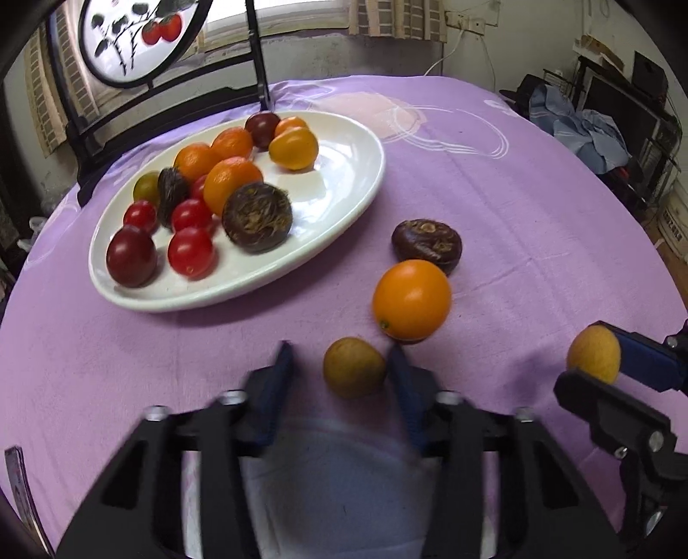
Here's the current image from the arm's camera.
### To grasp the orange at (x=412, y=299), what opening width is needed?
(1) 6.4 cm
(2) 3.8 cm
(2)

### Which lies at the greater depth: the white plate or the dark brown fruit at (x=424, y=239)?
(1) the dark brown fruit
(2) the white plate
(2)

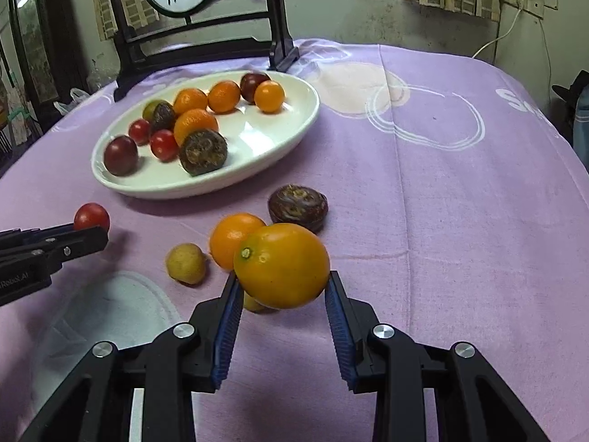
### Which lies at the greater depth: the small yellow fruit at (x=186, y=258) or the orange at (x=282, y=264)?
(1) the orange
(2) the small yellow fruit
(2)

